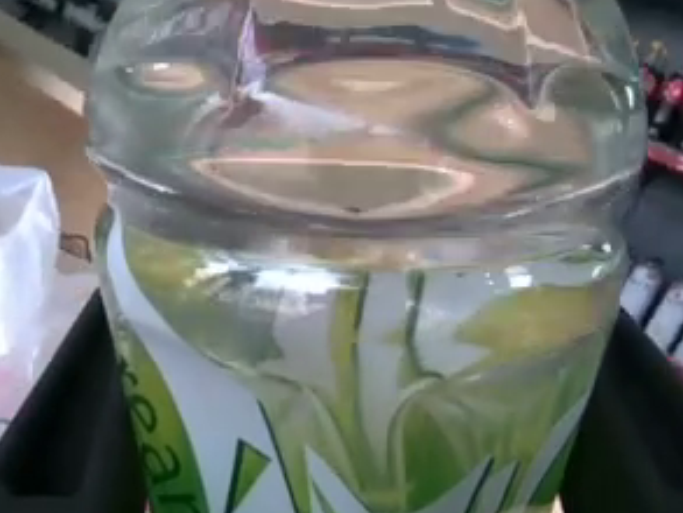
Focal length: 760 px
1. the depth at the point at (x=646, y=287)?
177.2 cm.
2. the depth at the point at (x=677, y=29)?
183.6 cm.
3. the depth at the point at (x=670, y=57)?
183.8 cm.
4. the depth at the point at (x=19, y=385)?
34.1 cm.
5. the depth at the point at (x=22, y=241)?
40.6 cm.
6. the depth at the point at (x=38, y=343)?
36.4 cm.
